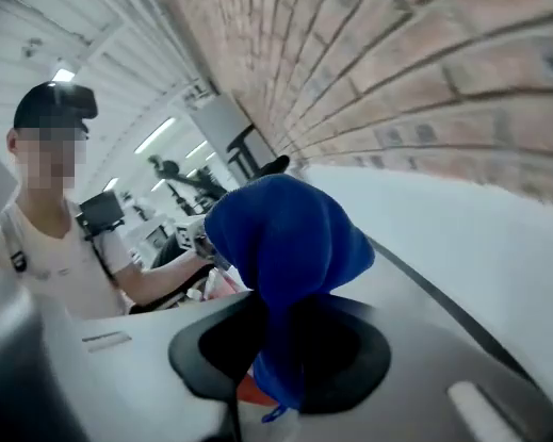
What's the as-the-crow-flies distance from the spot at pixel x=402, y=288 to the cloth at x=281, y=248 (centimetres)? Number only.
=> 51.7
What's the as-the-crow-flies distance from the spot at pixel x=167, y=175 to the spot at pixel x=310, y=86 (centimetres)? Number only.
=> 91.2
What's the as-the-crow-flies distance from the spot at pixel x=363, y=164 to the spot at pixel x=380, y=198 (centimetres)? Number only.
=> 10.6
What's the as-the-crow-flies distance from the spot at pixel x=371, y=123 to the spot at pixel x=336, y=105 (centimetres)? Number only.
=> 11.1
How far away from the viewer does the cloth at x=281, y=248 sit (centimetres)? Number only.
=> 8.8
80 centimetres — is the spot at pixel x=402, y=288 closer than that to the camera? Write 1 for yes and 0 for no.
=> 1
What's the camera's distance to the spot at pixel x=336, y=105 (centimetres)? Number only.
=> 32.6
